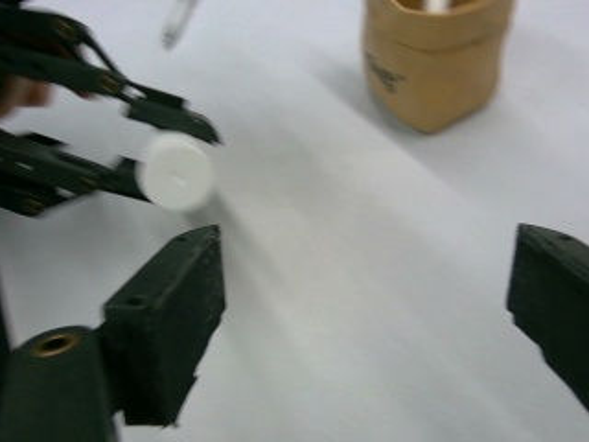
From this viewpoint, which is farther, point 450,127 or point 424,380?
point 450,127

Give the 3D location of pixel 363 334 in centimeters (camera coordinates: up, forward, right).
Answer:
(-5.3, 18.3, 3.2)

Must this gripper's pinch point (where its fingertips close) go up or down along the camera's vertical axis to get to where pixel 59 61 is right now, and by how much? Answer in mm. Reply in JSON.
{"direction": "up", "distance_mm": 68}

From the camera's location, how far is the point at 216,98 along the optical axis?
0.30 metres

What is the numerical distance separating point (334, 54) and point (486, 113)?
122mm

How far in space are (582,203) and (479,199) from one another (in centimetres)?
5.0

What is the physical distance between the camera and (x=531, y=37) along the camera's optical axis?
0.26 metres

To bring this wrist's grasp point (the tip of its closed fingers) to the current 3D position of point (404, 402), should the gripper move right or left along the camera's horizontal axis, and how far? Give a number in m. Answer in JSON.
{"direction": "right", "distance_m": 0.027}

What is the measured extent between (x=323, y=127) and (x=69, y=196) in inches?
5.79

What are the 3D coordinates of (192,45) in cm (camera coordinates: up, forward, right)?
(14.8, 34.4, -8.5)

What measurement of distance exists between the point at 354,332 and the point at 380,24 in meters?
0.15

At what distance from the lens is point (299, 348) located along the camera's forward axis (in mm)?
187

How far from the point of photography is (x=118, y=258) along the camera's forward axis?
242mm

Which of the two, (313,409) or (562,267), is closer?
(562,267)

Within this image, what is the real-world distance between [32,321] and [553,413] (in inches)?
10.33

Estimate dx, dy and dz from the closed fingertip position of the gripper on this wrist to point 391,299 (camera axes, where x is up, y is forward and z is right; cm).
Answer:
(-2.9, 7.8, 2.8)

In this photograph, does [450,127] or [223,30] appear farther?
[223,30]

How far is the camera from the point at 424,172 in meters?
0.22

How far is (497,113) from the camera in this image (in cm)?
23.0

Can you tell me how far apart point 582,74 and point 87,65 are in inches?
10.56

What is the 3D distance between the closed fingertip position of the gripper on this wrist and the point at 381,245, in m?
0.10

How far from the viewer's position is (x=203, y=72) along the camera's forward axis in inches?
12.58

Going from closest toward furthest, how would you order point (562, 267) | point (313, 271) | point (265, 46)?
point (562, 267) → point (313, 271) → point (265, 46)

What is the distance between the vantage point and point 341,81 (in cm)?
27.7

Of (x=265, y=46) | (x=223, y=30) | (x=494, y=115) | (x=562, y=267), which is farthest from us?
(x=223, y=30)

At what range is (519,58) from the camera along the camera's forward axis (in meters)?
0.25

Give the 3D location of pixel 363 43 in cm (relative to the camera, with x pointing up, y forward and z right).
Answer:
(10.5, 23.4, 4.1)
